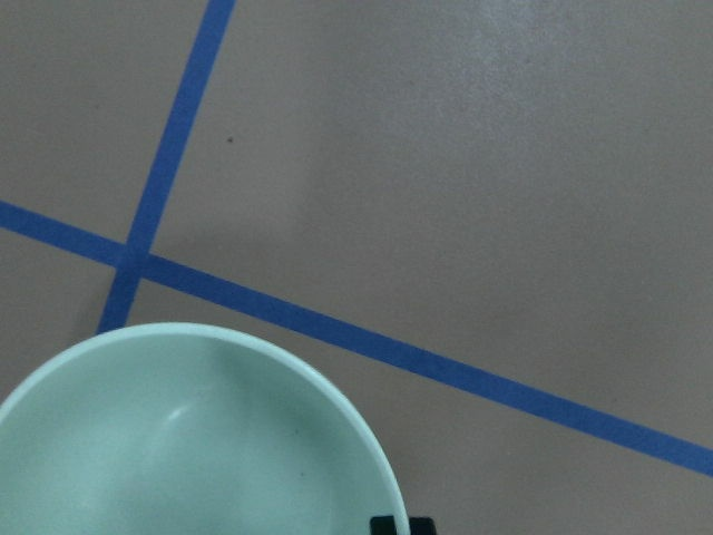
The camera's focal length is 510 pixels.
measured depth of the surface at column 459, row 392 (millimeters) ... 211
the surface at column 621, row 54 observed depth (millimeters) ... 215
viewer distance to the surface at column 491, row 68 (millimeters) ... 215
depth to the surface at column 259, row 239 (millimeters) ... 212
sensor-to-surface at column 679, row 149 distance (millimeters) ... 212
